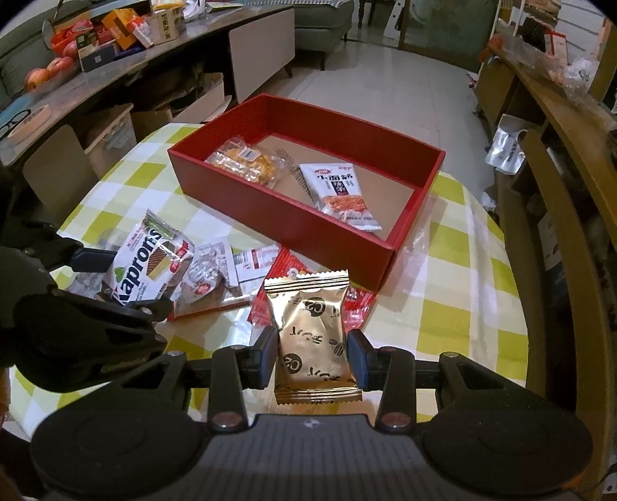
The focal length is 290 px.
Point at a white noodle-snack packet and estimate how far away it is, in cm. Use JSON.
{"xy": [153, 259], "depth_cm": 18.8}
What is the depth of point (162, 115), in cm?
54.9
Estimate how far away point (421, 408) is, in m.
0.210
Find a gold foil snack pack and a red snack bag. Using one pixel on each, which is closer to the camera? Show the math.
Gold foil snack pack: pixel (313, 373), depth ≈ 13.7 cm
Red snack bag: pixel (358, 300), depth ≈ 24.9 cm
Compare the depths: 13.7 < 24.9
Closer to the camera: gold foil snack pack
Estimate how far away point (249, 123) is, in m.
0.379
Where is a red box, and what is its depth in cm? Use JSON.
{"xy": [397, 164], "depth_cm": 34.7}
